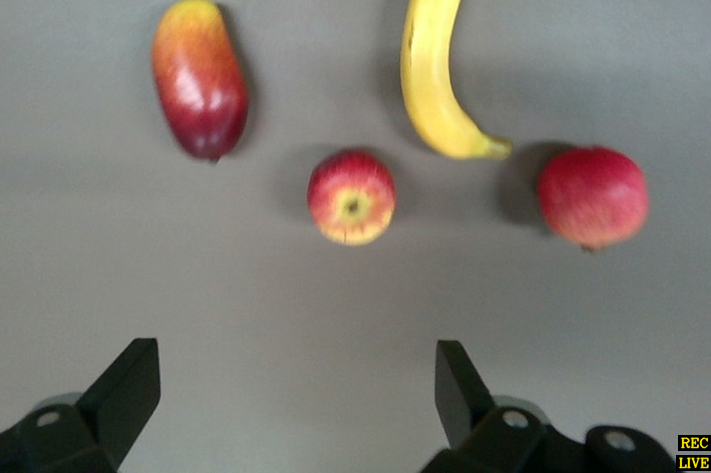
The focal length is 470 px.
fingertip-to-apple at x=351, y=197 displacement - right 28 millimeters, up 38 millimeters, forward 194 millimeters
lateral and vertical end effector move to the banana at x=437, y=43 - right 91 millimeters, up 152 millimeters
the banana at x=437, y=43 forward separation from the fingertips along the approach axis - 195 millimeters
